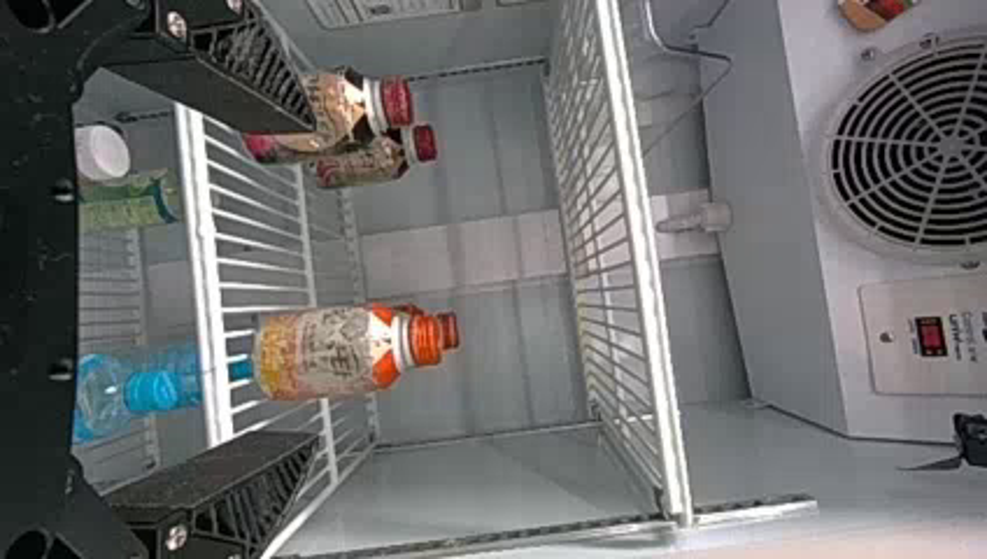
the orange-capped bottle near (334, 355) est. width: 6.2 centimetres.
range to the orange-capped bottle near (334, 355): 35.5 centimetres.
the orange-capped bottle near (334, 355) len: 13.3 centimetres.
